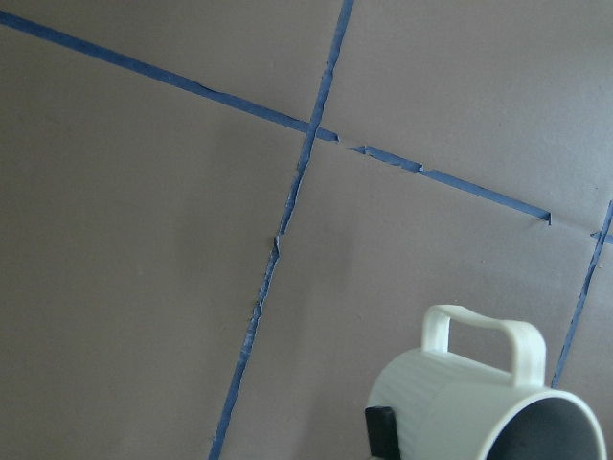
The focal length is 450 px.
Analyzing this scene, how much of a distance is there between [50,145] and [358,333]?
332mm

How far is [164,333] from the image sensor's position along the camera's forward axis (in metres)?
0.405

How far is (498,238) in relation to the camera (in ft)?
1.647

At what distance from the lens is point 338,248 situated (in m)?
0.445

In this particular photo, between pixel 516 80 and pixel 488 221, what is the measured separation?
0.157 m

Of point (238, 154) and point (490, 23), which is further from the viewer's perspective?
point (490, 23)

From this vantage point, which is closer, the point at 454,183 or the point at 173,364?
the point at 173,364

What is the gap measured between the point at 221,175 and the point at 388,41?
20.9cm

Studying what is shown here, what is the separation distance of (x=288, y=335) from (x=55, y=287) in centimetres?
21.3

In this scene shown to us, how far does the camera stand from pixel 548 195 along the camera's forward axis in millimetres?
515

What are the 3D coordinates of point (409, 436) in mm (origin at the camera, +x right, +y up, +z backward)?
(58, -115, -250)

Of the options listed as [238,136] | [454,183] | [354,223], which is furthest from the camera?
[454,183]

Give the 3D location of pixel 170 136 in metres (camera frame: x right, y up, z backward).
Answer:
(-0.118, 0.083, -0.385)

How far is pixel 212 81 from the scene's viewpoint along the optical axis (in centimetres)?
39.0

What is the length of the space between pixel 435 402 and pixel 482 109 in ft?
1.117

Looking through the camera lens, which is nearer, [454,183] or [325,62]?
[325,62]

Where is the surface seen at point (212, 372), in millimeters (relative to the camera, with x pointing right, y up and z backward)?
(-90, -132, -423)

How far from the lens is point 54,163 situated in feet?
1.186

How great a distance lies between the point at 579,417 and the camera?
0.818 feet

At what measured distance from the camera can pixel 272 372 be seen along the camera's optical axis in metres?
0.441

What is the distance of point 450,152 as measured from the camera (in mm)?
470

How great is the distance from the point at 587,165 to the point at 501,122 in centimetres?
13.6

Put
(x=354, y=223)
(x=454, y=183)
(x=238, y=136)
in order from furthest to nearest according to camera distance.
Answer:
(x=454, y=183)
(x=354, y=223)
(x=238, y=136)
